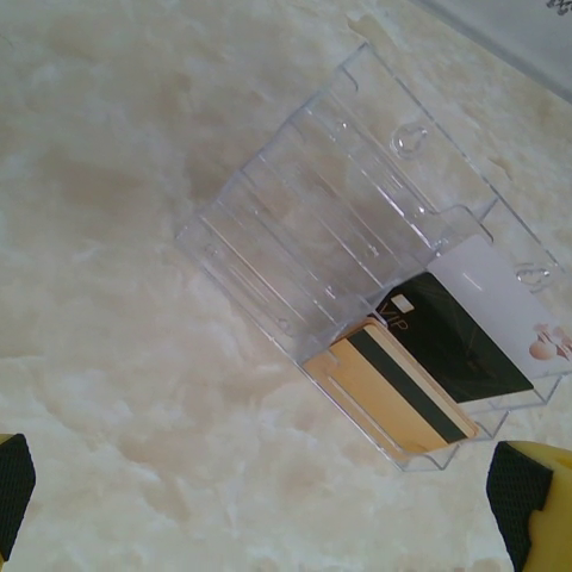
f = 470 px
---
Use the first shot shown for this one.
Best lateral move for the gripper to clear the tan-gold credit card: left.
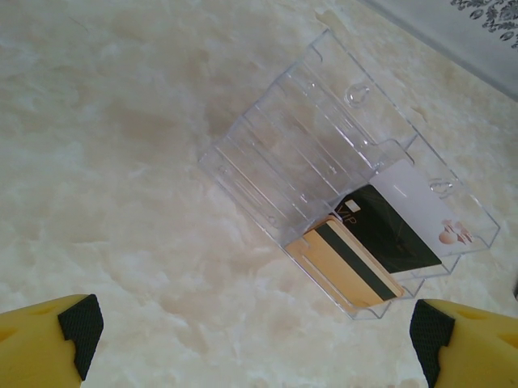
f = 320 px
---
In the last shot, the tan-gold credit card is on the right.
